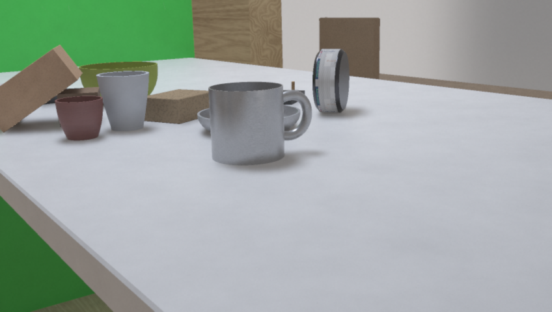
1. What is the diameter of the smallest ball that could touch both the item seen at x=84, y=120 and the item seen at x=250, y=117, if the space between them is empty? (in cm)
16.6
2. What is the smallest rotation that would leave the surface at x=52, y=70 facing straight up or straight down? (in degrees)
90
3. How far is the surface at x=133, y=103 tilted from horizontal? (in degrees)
79
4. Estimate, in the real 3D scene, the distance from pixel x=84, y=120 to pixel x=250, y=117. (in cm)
23.1
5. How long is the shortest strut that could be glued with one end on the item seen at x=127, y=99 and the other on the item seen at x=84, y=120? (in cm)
0.9
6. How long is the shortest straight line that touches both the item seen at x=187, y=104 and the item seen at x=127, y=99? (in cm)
2.0
